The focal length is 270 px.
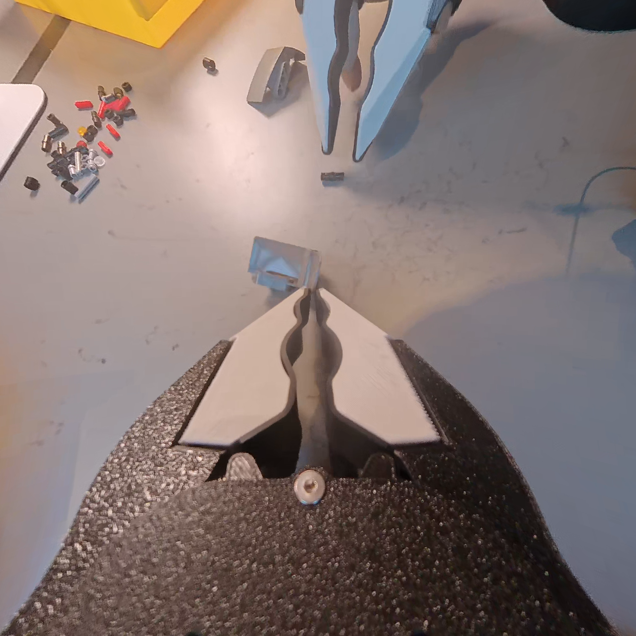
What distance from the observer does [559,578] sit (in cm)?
4.4

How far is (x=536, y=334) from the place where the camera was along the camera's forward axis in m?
0.139

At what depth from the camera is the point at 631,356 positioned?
0.427 feet

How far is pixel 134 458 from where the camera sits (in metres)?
0.060

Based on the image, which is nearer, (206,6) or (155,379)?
(155,379)

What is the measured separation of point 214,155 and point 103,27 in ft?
0.750

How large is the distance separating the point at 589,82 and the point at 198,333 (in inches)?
11.91

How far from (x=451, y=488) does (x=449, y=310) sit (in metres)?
0.112

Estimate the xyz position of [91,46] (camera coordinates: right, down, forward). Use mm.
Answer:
(-234, -280, 276)

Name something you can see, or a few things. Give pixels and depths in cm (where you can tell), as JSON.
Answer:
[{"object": "grey tabletop", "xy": [172, 275], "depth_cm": 18.5}, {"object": "yellow box", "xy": [113, 17], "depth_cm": 24.9}, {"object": "small black pin", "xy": [333, 176], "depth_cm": 18.1}, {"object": "thin cable", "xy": [581, 203]}]

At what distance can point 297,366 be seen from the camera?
0.507ft

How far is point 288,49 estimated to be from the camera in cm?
20.2

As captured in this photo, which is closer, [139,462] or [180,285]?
[139,462]

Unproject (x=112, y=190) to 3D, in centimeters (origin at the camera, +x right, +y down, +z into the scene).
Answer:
(-16.6, -10.3, 21.5)

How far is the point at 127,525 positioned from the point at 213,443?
2.0 centimetres

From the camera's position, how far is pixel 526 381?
0.134 m

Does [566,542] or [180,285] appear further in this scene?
[180,285]

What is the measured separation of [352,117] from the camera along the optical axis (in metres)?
0.199
